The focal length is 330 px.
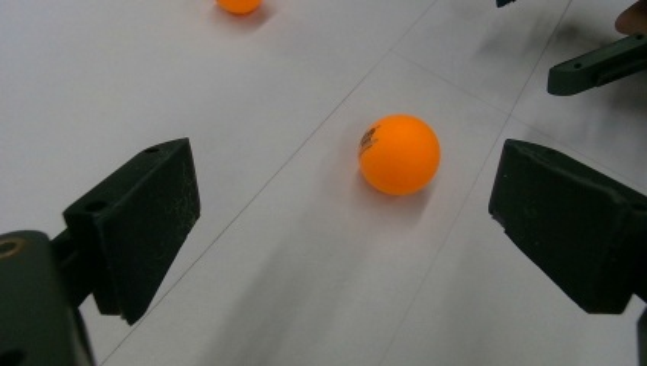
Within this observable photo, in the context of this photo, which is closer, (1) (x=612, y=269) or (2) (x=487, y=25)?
(1) (x=612, y=269)

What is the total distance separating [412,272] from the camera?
160mm

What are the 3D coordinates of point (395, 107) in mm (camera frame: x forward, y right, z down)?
(211, 46, -48)

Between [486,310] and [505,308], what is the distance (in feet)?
0.033

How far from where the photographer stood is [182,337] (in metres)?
0.136

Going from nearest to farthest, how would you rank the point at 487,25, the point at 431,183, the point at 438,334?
the point at 438,334 < the point at 431,183 < the point at 487,25

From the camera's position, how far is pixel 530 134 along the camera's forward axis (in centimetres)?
21.2

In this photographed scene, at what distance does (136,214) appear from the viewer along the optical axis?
6.8cm

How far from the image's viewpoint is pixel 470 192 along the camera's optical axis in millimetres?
185

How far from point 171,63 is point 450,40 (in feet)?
0.655

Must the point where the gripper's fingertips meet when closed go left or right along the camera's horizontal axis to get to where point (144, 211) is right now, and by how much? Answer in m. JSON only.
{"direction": "left", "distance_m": 0.043}

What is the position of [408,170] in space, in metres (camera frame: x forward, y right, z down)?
(0.152, 0.039, -0.006)

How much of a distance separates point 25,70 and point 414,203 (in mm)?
239

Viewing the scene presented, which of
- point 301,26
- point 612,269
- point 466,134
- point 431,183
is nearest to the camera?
point 612,269

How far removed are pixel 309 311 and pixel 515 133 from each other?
170 mm

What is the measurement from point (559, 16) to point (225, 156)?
304 millimetres

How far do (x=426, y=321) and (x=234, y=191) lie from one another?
0.112m

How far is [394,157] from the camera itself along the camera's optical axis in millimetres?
151

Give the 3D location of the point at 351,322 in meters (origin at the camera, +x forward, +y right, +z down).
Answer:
(0.146, 0.012, 0.062)

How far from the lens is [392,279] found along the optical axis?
0.515 feet

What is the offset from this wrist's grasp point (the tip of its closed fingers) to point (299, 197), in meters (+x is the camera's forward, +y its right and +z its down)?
(0.065, -0.017, 0.012)

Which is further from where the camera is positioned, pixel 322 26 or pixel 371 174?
pixel 322 26

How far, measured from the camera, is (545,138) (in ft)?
0.694

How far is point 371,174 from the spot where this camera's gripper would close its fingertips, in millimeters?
56

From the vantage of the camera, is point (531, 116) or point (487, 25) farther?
point (487, 25)

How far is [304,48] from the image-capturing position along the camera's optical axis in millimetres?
228

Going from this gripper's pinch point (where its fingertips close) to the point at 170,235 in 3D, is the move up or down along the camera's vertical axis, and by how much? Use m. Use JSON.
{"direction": "down", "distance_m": 0.017}
